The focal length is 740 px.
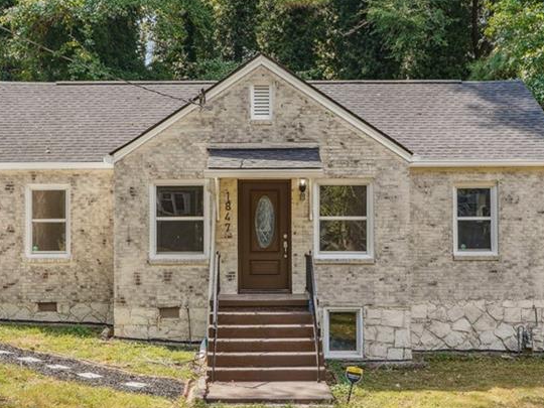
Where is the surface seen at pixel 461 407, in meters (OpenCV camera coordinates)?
(2.87, 3.07, 11.38)

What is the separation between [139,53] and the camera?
32.3 meters

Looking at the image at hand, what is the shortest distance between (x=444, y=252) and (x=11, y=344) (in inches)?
352

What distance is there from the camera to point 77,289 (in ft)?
54.5

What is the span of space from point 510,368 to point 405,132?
554 cm

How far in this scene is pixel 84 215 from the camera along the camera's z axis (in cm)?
1657

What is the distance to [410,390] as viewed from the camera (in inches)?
495

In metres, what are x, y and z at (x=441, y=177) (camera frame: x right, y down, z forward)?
(3.66, -0.57, 16.04)

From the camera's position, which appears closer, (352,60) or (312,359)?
(312,359)

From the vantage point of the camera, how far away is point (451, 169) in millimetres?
15984

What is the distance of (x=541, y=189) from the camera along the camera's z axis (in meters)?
16.1

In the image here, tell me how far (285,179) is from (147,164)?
111 inches

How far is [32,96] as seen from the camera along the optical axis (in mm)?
19022

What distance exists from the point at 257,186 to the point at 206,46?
19.6 metres

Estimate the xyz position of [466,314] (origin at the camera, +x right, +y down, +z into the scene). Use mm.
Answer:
(4138, 2346, 15902)

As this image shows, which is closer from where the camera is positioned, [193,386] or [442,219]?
[193,386]

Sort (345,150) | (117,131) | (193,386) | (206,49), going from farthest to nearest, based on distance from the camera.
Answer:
1. (206,49)
2. (117,131)
3. (345,150)
4. (193,386)

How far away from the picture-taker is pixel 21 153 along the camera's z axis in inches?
654

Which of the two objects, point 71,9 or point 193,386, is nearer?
point 193,386

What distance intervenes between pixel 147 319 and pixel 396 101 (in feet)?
26.6

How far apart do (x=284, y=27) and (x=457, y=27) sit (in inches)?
286

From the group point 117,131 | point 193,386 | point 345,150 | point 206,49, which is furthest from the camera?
point 206,49

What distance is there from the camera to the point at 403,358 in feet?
48.3
